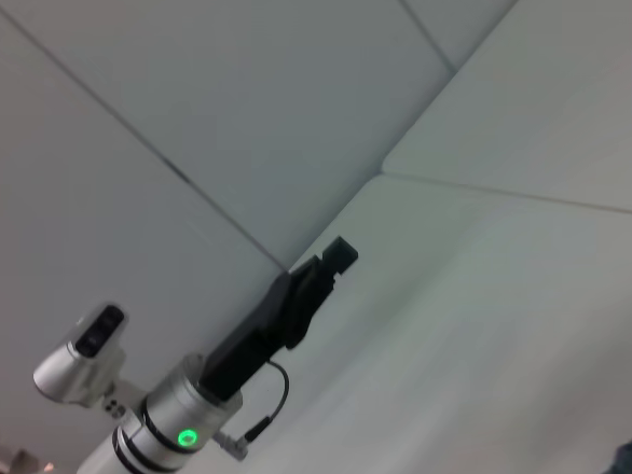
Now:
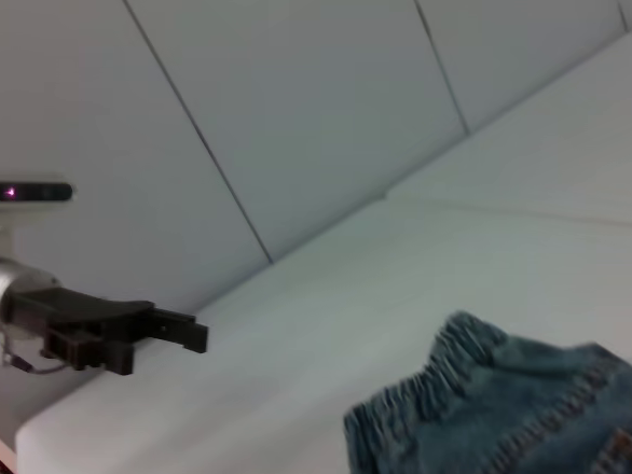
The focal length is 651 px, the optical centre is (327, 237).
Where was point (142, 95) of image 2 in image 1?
[98, 146]
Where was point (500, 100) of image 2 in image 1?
[484, 20]
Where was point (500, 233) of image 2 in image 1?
[518, 227]
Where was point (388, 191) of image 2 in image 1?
[385, 159]
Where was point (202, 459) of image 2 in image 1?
out of view
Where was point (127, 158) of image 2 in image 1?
[104, 216]
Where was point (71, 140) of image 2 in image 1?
[40, 217]
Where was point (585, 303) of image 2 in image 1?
[631, 342]
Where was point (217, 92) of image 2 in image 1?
[176, 116]
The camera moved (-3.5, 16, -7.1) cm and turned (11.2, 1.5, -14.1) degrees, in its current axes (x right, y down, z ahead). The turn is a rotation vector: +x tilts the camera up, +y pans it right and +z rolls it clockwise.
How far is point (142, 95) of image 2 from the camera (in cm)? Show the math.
Same point in image 1: (98, 146)
Lens distortion: small
Corrected for the turn = (98, 146) rotated by (-11.2, -1.5, 14.1) degrees = (96, 218)
Parallax in y = 218 - 95 = 123 px
Pixels from centre = 218 - 237 = -19 px
Depth = (focal length * move down - pixels from centre * move ahead) / parallax = (651 * 16 - (-19) * (-7.1)) / 123 = (10416 - 134.9) / 123 = 10281.1 / 123 = 83.6 cm
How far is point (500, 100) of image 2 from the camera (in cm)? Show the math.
Same point in image 1: (484, 20)
Lens distortion: small
Corrected for the turn = (484, 20) rotated by (-11.2, -1.5, 14.1) degrees = (491, 194)
Parallax in y = 194 - 100 = 94 px
Pixels from centre = 194 - 237 = -43 px
Depth = (focal length * move down - pixels from centre * move ahead) / parallax = (651 * 16 - (-43) * (-7.1)) / 94 = (10416 - 305.3) / 94 = 10110.7 / 94 = 107.6 cm
